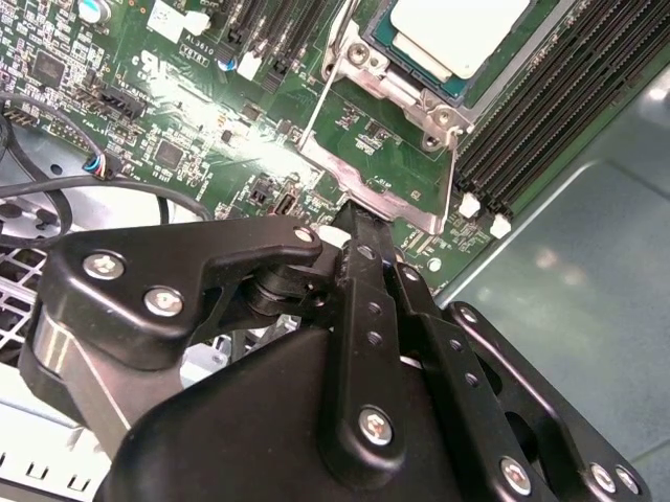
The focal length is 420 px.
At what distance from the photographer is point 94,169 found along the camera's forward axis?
0.182 m

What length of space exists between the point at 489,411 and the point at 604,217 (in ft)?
0.432

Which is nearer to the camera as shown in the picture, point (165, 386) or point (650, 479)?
point (165, 386)

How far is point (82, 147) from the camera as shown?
19.5 centimetres

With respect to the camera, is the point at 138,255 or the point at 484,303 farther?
the point at 484,303

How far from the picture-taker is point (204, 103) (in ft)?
0.607

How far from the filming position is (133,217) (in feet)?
0.753

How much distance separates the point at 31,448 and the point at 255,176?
0.520ft

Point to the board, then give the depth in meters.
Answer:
(188, 124), 0.190 meters

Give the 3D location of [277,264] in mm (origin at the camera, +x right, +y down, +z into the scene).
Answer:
(-14, 4, 106)

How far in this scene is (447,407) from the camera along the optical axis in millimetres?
79

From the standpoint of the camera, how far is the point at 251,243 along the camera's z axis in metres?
0.098

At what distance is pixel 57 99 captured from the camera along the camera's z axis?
184 millimetres

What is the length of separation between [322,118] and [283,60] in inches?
1.19

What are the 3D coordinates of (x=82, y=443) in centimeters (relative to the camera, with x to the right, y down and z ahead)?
(-11.1, 8.6, 18.1)

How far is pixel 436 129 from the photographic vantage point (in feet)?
0.615

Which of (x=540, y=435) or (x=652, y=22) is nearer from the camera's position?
(x=540, y=435)

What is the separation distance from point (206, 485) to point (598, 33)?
20.9 centimetres

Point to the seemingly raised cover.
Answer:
[403,204]
